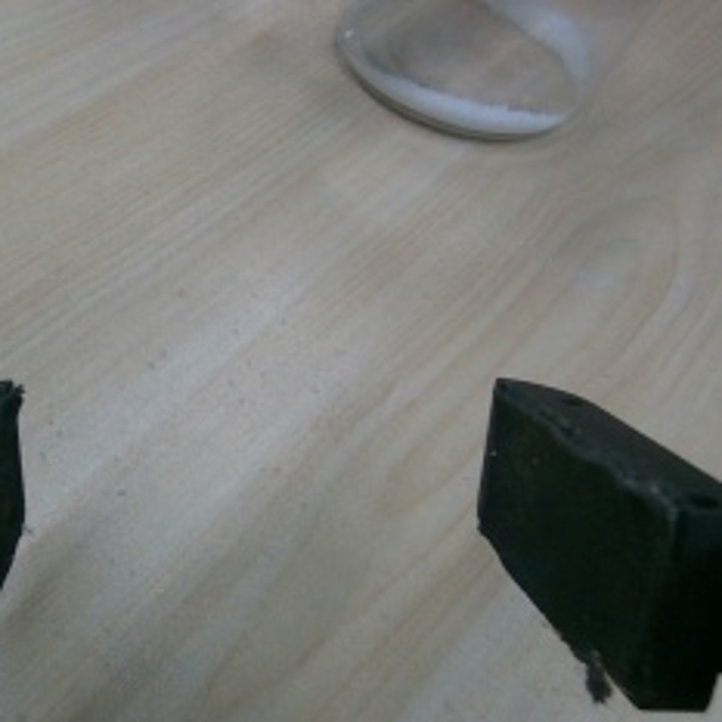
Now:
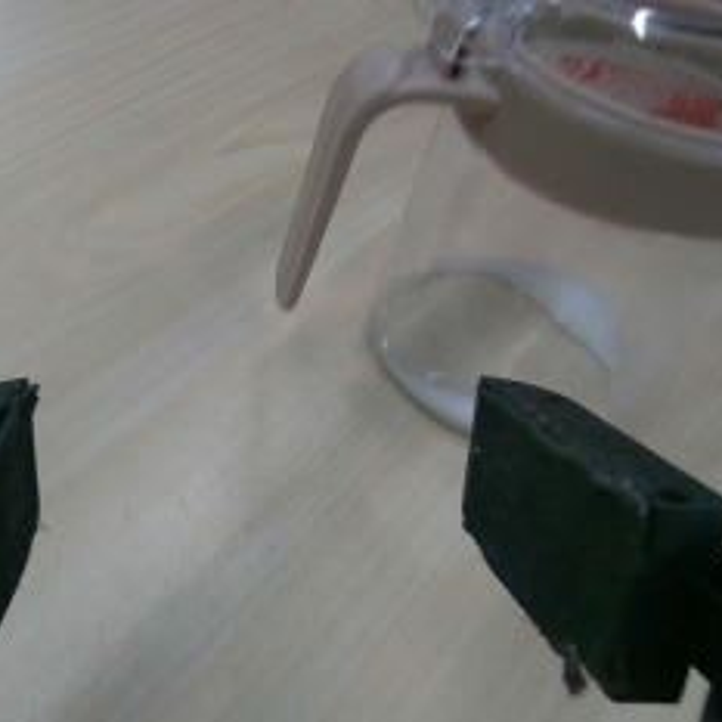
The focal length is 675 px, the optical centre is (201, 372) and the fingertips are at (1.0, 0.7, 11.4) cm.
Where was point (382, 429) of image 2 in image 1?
[340, 117]
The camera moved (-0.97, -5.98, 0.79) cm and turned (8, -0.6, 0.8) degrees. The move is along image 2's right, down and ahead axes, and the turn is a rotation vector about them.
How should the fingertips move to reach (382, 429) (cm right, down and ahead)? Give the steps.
Same point in image 1: (340, 117)
Lens distortion: small
Without the rotation = (340, 117) rotated by (-8, 0.6, -0.8) degrees = (339, 218)
Shift in y = 218 - 429 = -211 px
Pixels from centre = 218 - 372 = -154 px
Depth = (focal length * move down - pixels from centre * move ahead) / shift = (675 * (-5.98) - (-154) * 0.79) / (-211) = (-4036.5 - (-121.66)) / (-211) = -3914.84 / (-211) = 18.6 cm
Right of the camera = (x - centre x) * depth / focal length = (382 - 201) * 18.6 / 675 = 5.0 cm
Down from the camera = (y - centre y) * depth / focal length = (429 - 372) * 18.6 / 675 = 1.6 cm
From the fingertips = (right, down, depth) - fingertips = (5.0, 1.6, 18.6) - (1.0, 0.7, 11.4) = (4.0, 0.9, 7.2) cm
Between the fingers? no
